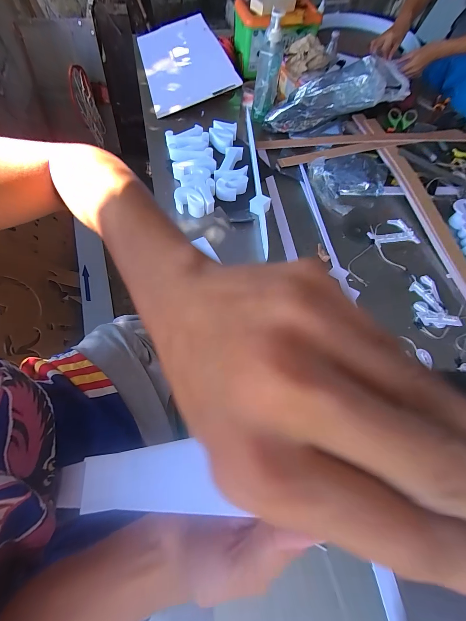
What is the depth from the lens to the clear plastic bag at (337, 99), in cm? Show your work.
Edge pixels: (264, 123), (406, 78)
Real size across the view: about 46.3 cm
Size in the image = sqrt((406 - 264)^2 + (123 - 78)^2) = 149 px
Focal length: about 260 px
Distance from the camera = focal length * real size / size in the image = 260 * 46.3 / 149 = 80.8 cm
